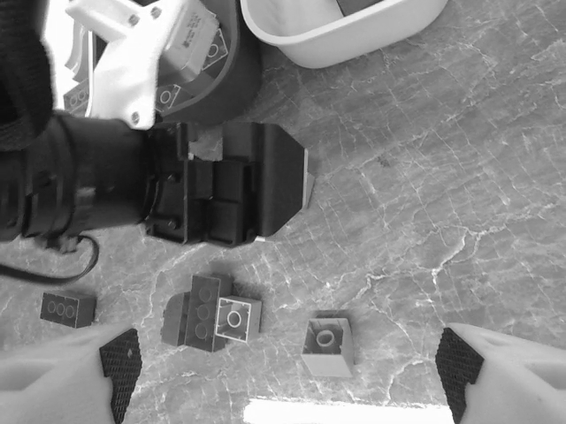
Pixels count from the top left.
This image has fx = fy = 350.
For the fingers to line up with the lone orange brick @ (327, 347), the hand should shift 30mm to the right.
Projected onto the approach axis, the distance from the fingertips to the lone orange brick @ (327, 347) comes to 113mm.
